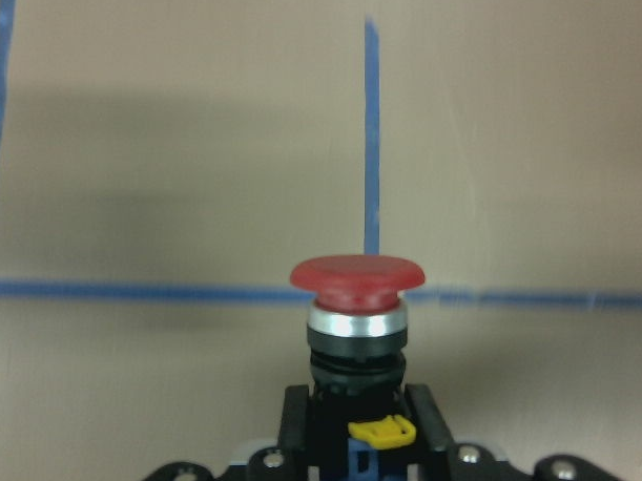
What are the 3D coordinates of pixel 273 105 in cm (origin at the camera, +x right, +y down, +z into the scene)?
(-3.2, -9.3, 33.2)

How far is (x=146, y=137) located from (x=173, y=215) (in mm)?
55

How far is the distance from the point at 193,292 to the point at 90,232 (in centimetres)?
7.4

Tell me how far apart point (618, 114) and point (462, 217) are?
0.155 meters

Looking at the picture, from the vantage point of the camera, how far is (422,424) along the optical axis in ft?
0.432

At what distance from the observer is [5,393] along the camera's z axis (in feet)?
0.942

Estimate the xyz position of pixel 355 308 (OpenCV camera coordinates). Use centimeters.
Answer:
(0.9, 1.8, 13.0)

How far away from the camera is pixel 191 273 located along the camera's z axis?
31.1 cm

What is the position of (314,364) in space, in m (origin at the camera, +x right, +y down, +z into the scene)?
(-0.002, 0.035, 0.138)

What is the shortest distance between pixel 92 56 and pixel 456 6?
261 mm

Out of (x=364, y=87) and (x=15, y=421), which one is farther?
(x=364, y=87)

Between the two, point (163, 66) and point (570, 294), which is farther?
point (570, 294)

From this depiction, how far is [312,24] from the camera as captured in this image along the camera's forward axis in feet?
1.126

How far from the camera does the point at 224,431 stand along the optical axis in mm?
304

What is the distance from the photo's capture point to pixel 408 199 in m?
0.339

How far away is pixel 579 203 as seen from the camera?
1.179ft

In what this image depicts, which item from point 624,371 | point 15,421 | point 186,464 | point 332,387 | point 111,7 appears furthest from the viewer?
point 624,371

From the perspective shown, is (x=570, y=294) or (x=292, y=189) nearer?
(x=292, y=189)

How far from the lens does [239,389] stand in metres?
0.308

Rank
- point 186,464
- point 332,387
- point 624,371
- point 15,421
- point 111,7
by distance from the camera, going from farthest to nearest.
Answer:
point 624,371
point 111,7
point 15,421
point 332,387
point 186,464

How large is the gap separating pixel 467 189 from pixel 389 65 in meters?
0.105

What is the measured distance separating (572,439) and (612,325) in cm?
8.6

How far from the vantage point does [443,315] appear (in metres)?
0.334
